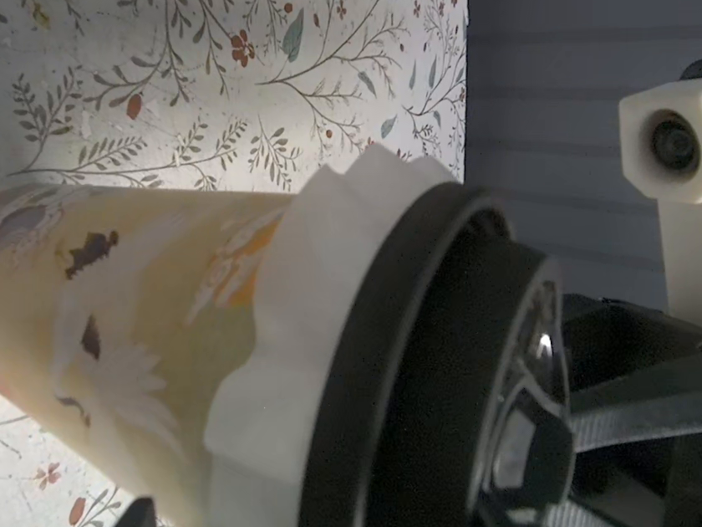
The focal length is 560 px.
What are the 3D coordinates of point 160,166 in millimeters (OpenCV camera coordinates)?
(-91, -43, 256)

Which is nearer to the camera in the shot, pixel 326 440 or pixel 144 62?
pixel 326 440

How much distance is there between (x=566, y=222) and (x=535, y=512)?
0.606 metres

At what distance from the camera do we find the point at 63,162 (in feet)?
0.696

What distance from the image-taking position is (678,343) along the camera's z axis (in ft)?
0.550

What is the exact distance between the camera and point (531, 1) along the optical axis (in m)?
0.604

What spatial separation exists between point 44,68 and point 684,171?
0.214 metres

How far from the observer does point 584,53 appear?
599 mm

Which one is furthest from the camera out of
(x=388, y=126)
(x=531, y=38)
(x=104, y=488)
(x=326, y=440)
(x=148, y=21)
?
(x=531, y=38)

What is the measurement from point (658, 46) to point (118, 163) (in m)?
0.547

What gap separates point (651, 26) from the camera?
0.564 metres

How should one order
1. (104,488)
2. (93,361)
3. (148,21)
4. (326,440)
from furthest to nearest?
(104,488)
(148,21)
(93,361)
(326,440)

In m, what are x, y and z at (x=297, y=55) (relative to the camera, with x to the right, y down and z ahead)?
(-0.035, -0.122, 0.337)

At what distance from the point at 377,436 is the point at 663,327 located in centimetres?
12.5

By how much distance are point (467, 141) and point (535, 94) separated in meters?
0.092

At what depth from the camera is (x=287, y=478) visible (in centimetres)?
8.4

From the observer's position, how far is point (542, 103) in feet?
2.086

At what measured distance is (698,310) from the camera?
0.599 ft

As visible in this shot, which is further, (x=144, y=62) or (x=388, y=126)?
(x=388, y=126)

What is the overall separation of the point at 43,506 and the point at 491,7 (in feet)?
1.979

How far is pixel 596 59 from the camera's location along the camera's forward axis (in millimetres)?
596

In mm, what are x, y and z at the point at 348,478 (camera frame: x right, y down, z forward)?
(-1, 27, 81)

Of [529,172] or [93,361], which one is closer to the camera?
[93,361]
